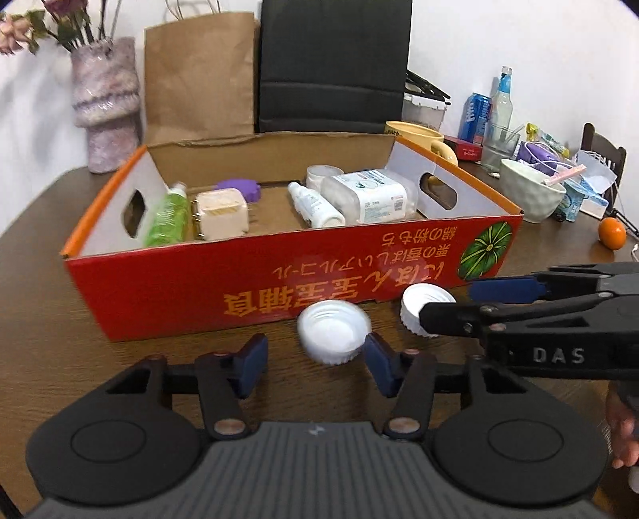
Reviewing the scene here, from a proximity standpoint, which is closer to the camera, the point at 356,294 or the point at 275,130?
the point at 356,294

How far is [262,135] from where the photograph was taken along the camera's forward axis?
1.071 feet

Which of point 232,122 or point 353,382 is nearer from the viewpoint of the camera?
point 353,382

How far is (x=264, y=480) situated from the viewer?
0.141 feet

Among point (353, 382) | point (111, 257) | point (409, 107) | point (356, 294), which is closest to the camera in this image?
point (111, 257)

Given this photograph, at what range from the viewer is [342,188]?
0.909 feet

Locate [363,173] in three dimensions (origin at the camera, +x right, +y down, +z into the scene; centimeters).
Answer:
(4.8, -10.0, 30.6)

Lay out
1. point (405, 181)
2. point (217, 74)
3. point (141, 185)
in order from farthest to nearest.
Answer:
point (217, 74) > point (405, 181) > point (141, 185)

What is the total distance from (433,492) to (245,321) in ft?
0.522

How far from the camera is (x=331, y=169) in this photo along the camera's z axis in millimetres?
362

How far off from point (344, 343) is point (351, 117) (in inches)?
17.03

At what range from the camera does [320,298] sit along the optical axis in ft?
0.620

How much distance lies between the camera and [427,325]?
0.161 m

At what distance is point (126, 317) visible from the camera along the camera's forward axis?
5.95 inches

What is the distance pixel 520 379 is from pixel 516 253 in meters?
0.283

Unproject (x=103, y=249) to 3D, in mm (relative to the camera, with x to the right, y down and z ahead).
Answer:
(-141, -11, 159)

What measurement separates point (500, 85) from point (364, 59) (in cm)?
41.8

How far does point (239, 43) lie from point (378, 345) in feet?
1.679

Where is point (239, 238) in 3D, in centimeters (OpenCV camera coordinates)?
(-3.9, -1.4, 14.3)

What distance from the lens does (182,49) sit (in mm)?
373

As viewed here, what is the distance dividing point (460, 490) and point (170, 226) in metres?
0.248

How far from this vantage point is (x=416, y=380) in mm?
83

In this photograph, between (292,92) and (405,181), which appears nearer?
(405,181)
